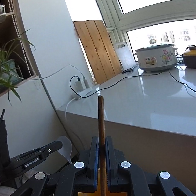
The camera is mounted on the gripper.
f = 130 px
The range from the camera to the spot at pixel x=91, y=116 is 419mm.
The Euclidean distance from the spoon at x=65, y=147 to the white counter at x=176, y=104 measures 313mm.
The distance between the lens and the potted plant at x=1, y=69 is 341mm.
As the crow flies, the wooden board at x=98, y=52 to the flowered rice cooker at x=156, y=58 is 361mm.
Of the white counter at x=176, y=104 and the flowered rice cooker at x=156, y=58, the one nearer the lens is the white counter.
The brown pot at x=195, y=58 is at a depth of 510mm.
